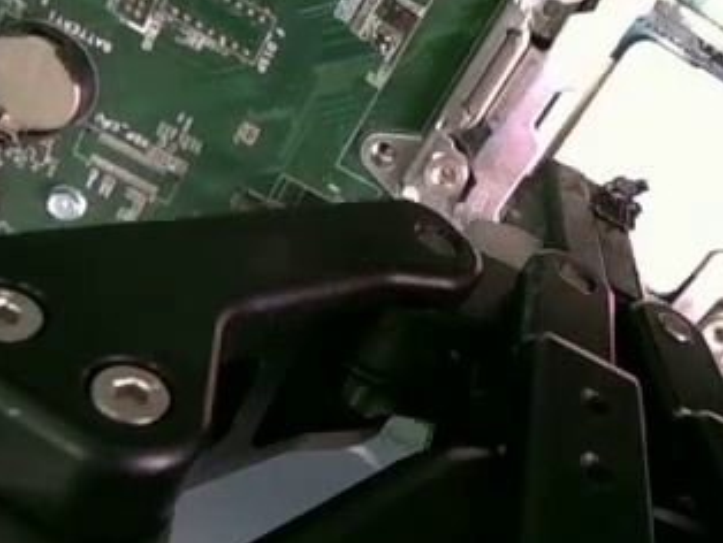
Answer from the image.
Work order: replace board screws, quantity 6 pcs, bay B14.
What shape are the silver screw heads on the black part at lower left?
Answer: Round
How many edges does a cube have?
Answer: Twelve edges
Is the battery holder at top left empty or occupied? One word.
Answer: Occupied
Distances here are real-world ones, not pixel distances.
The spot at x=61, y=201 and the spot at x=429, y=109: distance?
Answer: Approx. 8.2 cm.
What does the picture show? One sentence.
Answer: Black gripper parts are close to the camera, in front of a green circuit board and a metal frame.
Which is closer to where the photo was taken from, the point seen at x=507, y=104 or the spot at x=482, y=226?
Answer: The spot at x=482, y=226.
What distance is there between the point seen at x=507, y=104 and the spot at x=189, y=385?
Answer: Approx. 11.3 cm.
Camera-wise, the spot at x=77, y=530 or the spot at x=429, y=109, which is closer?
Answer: The spot at x=77, y=530.
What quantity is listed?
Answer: 6 pcs
